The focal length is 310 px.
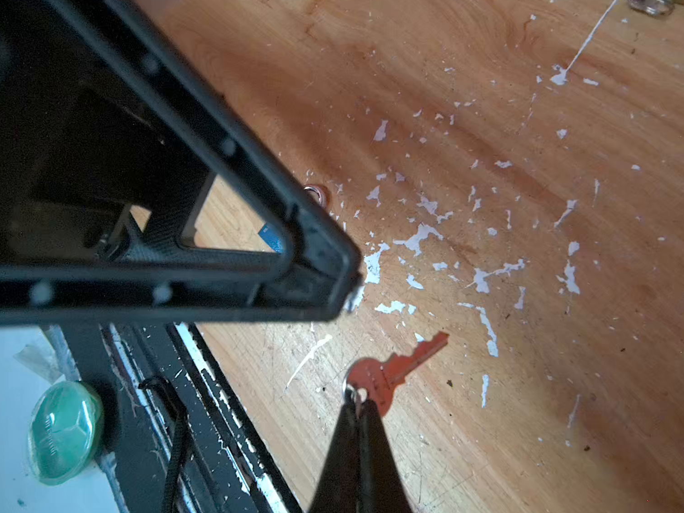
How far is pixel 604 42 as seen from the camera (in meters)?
0.212

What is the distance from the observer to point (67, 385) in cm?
29.1

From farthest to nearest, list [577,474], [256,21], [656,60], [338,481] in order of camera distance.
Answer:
1. [256,21]
2. [656,60]
3. [577,474]
4. [338,481]

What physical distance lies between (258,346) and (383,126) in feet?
0.667

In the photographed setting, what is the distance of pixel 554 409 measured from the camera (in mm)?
186

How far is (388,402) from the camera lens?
21.5 centimetres

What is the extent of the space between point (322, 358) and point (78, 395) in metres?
0.224

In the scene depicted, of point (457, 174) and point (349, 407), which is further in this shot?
point (457, 174)

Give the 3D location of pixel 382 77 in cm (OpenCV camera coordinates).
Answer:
(3.7, -15.3, 26.8)

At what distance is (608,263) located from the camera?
18.9cm

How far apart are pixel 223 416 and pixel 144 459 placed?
0.256ft

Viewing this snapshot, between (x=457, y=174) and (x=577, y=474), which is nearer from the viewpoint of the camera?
(x=577, y=474)

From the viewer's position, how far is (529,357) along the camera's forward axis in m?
0.195

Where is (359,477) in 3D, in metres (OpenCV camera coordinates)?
(0.004, 0.045, 0.068)

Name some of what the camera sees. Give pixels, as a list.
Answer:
- key (397,364)

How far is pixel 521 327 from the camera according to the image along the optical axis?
0.654 feet

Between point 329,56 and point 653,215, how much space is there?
0.286m

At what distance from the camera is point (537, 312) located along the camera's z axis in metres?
0.198
